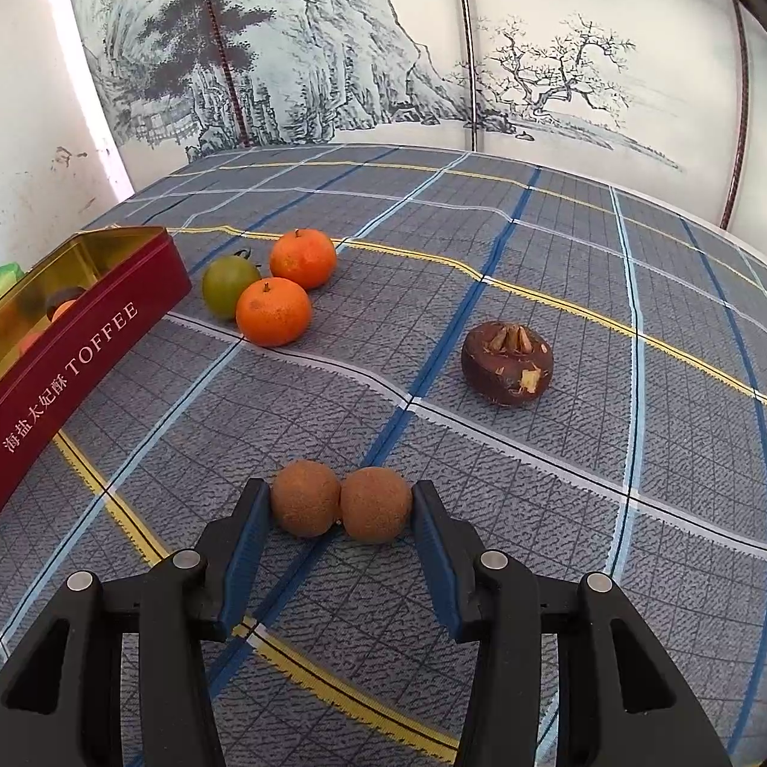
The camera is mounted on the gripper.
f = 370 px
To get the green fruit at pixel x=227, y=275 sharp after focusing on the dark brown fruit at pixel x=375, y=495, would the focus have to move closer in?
No.
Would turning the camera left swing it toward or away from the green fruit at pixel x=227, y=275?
Toward.
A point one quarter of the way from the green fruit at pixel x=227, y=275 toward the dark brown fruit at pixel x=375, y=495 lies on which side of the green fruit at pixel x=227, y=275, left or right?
Right.
